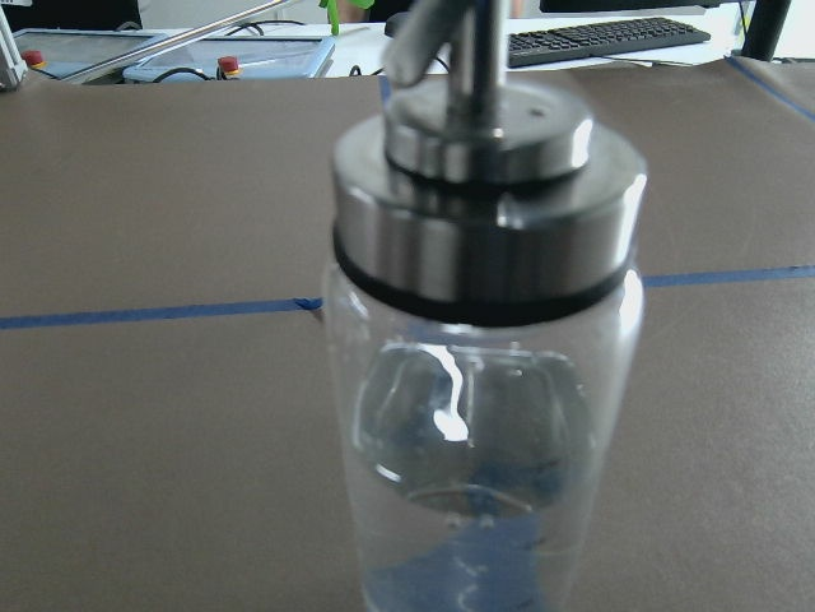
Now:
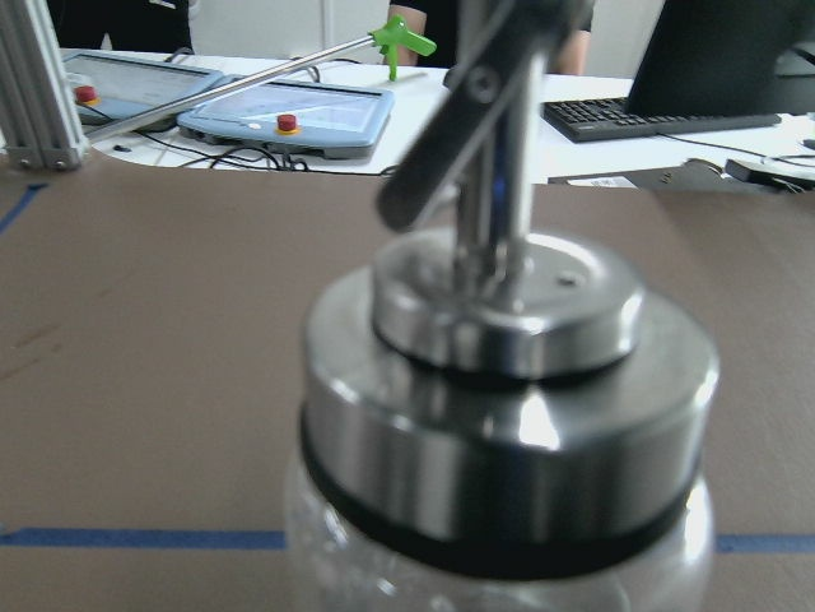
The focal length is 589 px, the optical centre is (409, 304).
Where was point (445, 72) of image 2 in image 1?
[384, 24]
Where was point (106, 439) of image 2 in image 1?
[41, 260]
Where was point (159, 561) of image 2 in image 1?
[88, 331]
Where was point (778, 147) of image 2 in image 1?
[707, 58]
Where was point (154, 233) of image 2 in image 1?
[91, 129]
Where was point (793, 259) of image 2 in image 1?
[698, 107]
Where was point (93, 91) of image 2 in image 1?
[40, 55]
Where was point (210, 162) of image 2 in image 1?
hidden
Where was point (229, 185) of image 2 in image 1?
[164, 93]
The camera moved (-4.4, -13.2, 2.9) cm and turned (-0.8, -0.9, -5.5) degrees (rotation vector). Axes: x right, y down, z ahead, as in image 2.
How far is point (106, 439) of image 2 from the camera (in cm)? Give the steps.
Same point in image 1: (41, 260)
Lens distortion: small
With the camera's turn undone = (41, 260) rotated by (0.8, 0.9, 5.5) degrees = (59, 218)
Shift in y = 218 - 439 = -221 px
Pixels from centre = 218 - 304 = -86 px
Depth = (focal length · move down - pixels from centre · move ahead) / shift = (589 · (-13.2) - (-86) · 2.9) / (-221) = (-7774.8 - (-249.4)) / (-221) = -7525.4 / (-221) = 34.1 cm
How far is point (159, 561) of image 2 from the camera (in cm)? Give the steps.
Same point in image 1: (88, 331)
Lens distortion: small
With the camera's turn undone = (88, 331) rotated by (0.8, 0.9, 5.5) degrees = (99, 292)
Shift in y = 292 - 561 = -269 px
Pixels from centre = 292 - 304 = -12 px
Depth = (focal length · move down - pixels from centre · move ahead) / shift = (589 · (-13.2) - (-12) · 2.9) / (-269) = (-7774.8 - (-34.8)) / (-269) = -7740 / (-269) = 28.8 cm
